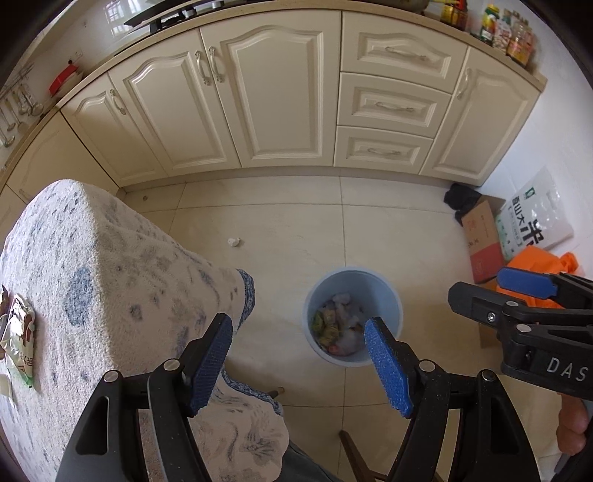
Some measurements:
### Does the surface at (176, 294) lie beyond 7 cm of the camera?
Yes.

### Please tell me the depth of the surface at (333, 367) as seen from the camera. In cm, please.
65.8 cm.

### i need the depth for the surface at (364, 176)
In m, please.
0.933 m.

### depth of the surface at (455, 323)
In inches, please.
26.8 in.

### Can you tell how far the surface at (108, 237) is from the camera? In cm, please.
11.4 cm.

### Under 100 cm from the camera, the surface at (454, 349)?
Yes.

